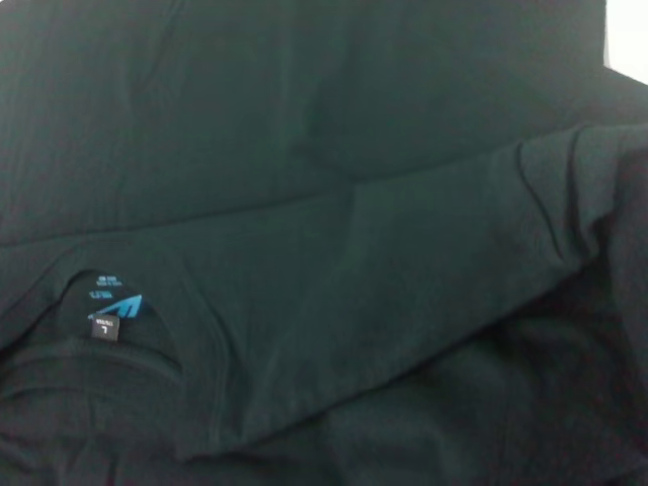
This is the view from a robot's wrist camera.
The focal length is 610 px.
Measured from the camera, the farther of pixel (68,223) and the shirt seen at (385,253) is pixel (68,223).
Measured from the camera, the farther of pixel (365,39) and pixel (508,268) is pixel (365,39).
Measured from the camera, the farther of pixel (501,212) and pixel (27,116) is pixel (27,116).
